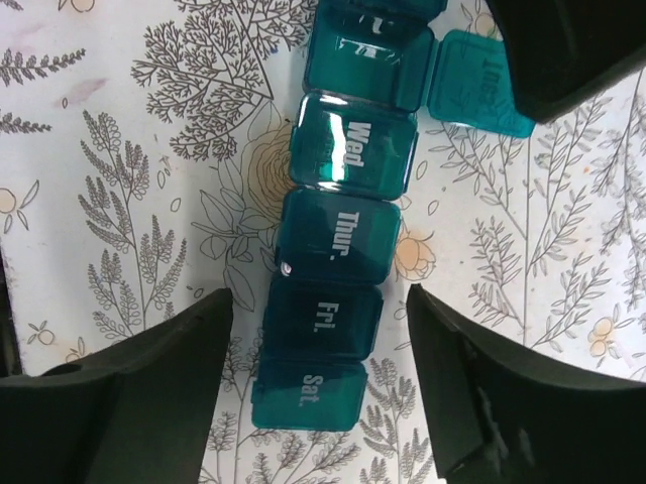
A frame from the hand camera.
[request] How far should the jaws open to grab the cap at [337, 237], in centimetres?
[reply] about 3.9 cm
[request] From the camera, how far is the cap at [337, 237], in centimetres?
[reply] about 13.0 cm
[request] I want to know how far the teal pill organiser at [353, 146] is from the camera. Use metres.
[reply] about 0.126 m
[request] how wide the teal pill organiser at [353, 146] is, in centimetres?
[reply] about 3.9 cm
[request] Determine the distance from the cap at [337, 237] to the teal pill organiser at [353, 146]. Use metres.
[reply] about 0.029 m
